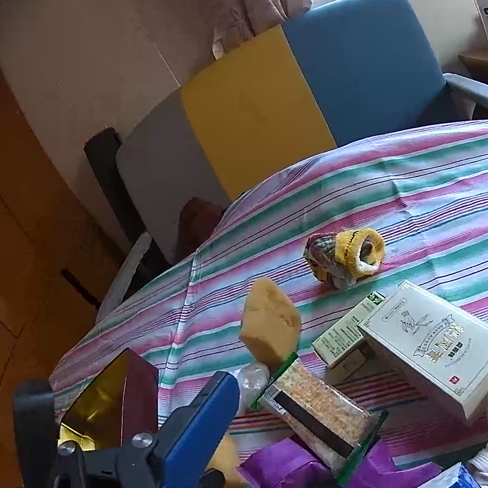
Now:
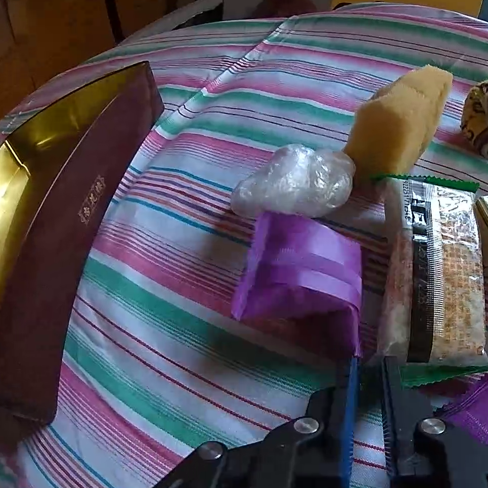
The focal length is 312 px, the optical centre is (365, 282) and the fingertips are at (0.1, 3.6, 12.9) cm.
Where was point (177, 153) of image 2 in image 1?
[180, 397]
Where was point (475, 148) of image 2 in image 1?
[333, 287]
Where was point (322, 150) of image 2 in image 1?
[244, 366]
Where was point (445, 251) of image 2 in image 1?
[308, 401]
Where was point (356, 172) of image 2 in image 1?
[269, 369]
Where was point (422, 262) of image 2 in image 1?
[304, 418]
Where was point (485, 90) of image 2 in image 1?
[308, 248]
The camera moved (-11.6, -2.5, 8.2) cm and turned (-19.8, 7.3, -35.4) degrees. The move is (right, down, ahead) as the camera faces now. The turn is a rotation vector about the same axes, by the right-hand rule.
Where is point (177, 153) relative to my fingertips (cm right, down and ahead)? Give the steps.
In image 1: (180, 397)
Lens distortion: too large to triangulate
Depth ≈ 17.9 cm
Right of the camera ≈ -13.5 cm
Down from the camera ≈ -9.3 cm
Offset = (right, down, depth) - fingertips = (-13.5, -9.3, 17.9) - (0.1, 3.6, 12.9) = (-13.6, -12.9, 5.0) cm
Between the fingers? no
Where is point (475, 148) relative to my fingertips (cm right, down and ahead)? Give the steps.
In image 1: (333, 287)
Lens distortion: too large to triangulate
Depth ≈ 20.8 cm
Right of the camera ≈ 8.2 cm
Down from the camera ≈ -10.1 cm
Offset = (right, down, depth) - fingertips = (8.2, -10.1, 20.8) - (0.1, 3.6, 12.9) = (8.1, -13.7, 7.9) cm
Between the fingers? no
